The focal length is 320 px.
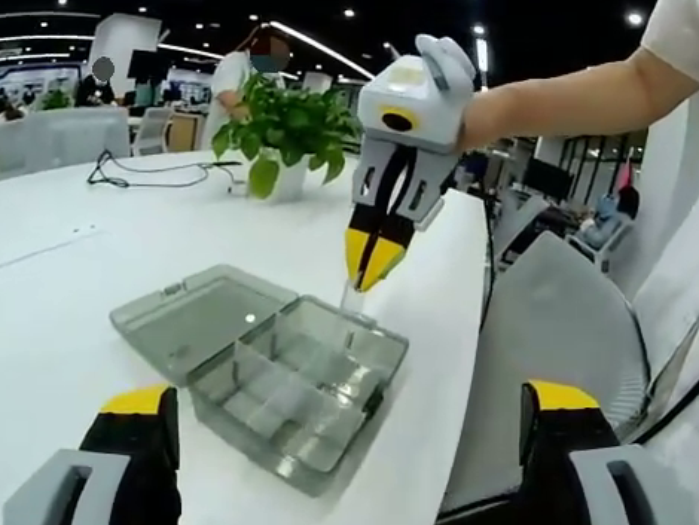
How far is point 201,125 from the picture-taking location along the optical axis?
406.9 cm

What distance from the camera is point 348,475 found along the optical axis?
19.0 cm

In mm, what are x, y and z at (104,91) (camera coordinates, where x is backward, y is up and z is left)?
(-2479, 2031, 2954)

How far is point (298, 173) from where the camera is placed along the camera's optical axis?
73.8 cm

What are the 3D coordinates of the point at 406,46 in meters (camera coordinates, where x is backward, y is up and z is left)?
(-4.152, 3.483, -0.944)

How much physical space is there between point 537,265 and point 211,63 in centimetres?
594.9

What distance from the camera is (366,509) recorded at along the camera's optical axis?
0.166 metres

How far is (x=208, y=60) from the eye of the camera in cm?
429.9

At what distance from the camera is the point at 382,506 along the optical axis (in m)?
0.170

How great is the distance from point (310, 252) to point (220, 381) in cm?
32.6

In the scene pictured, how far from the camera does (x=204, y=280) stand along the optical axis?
1.065 ft

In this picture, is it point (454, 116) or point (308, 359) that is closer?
point (454, 116)

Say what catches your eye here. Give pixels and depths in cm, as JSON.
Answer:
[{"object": "box", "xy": [271, 371], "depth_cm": 21.5}]

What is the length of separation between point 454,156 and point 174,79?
18.660 ft

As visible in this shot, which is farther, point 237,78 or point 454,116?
point 237,78

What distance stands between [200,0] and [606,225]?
5895 millimetres

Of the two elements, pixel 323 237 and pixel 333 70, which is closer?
pixel 323 237

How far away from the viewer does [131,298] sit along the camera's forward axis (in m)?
0.295
